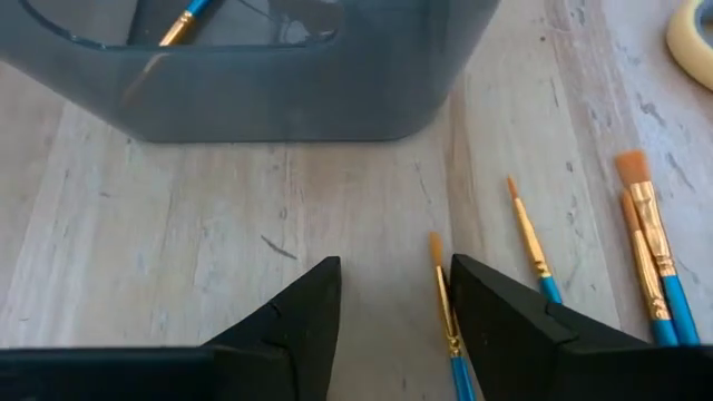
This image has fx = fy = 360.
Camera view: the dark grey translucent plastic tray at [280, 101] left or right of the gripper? left
